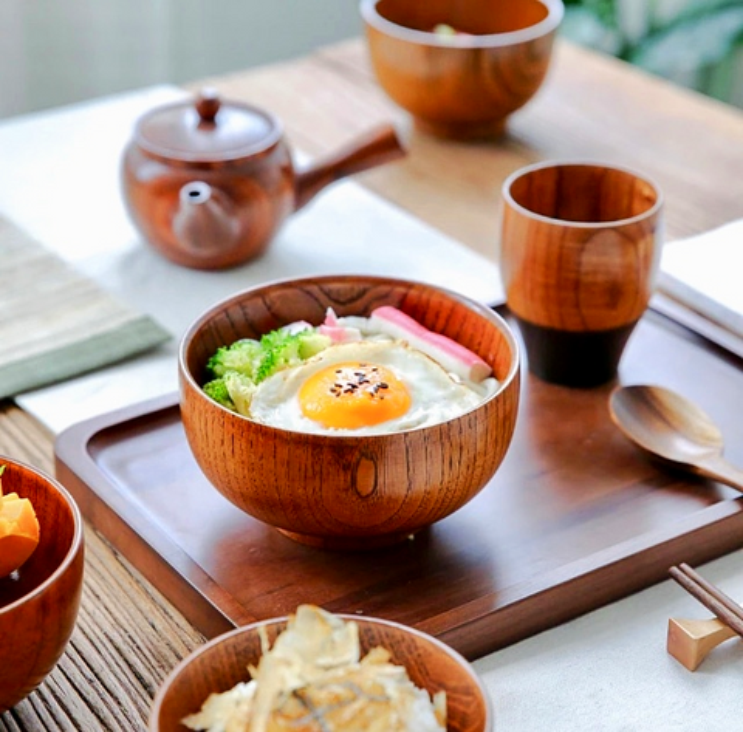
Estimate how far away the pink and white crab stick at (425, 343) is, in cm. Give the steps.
Edges: (374, 310), (490, 377)
Real size ≈ 5.8 cm
Size in pixels = sqrt((490 - 374)^2 + (377 - 310)^2) = 134 px
Focal length ≈ 2490 px
Distance from the camera = focal length * real size / size in pixels = 2490 * 5.8 / 134 = 107.8 cm
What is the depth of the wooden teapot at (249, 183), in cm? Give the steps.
Edges: (121, 157), (403, 155)
Real size ≈ 14.4 cm
Size in pixels = sqrt((403 - 121)^2 + (157 - 155)^2) = 282 px
Distance from the camera = focal length * real size / size in pixels = 2490 * 14.4 / 282 = 127.1 cm
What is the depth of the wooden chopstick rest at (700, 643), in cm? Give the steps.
Edges: (666, 635), (737, 636)
Real size ≈ 2.8 cm
Size in pixels = sqrt((737 - 666)^2 + (636 - 635)^2) = 71 px
Distance from the camera = focal length * real size / size in pixels = 2490 * 2.8 / 71 = 98.2 cm
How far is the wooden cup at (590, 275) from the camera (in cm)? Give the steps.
Edges: (580, 163), (580, 387)
Real size ≈ 10.4 cm
Size in pixels = 387 - 163 = 224 px
Distance from the camera = focal length * real size / size in pixels = 2490 * 10.4 / 224 = 115.6 cm
